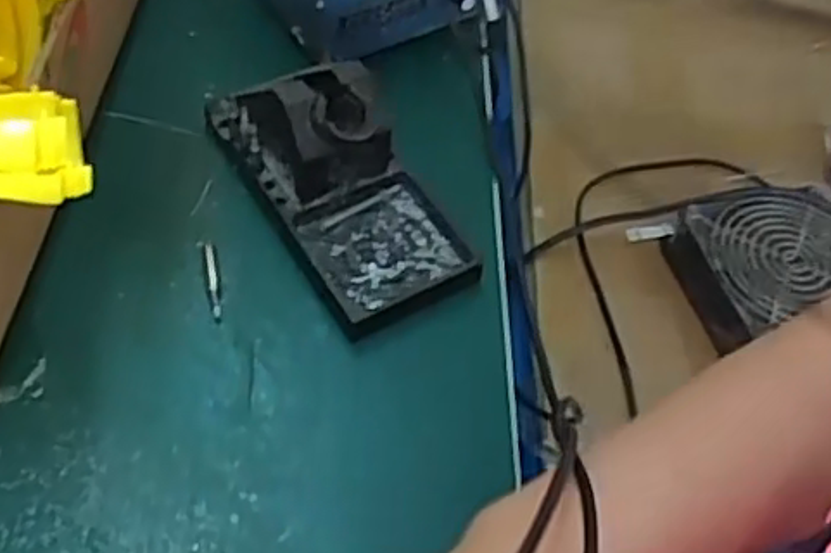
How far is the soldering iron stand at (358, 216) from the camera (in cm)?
47.7
